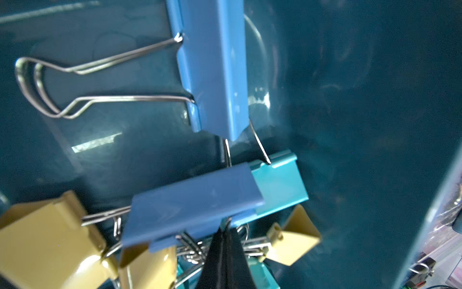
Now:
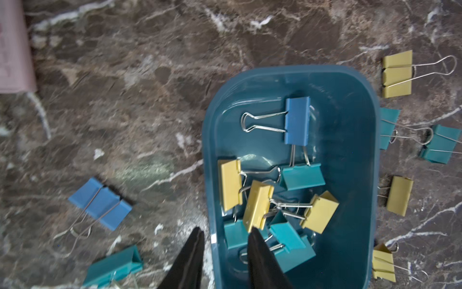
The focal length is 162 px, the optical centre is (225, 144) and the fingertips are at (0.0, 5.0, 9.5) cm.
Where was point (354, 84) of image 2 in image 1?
out of view
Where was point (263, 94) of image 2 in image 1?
out of view
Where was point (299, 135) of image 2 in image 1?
[225, 117]
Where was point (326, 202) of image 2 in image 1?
[296, 237]
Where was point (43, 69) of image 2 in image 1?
out of view
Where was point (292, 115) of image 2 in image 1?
[197, 52]
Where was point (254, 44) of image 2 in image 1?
out of view
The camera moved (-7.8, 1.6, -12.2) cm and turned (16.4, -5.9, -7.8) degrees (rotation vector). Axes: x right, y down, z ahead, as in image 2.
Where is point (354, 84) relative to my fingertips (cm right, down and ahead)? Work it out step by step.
Match in image 1: out of view, so can't triangulate
Estimated depth ~ 14.4 cm
Right of the camera ~ 11.5 cm
Down from the camera ~ -5.0 cm
From the fingertips = (right, down, depth) - fingertips = (11.5, -5.0, 14.4) - (0.0, 5.0, 9.5) = (11.5, -10.0, 4.9) cm
Between the fingers? no
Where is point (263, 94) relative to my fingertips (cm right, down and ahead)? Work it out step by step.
Match in image 1: out of view, so can't triangulate
Estimated depth ~ 18.1 cm
Right of the camera ~ 4.2 cm
Down from the camera ~ -5.3 cm
From the fingertips = (right, down, depth) - fingertips = (4.2, -5.3, 18.1) - (0.0, 5.0, 9.5) = (4.2, -10.3, 8.6) cm
Between the fingers? no
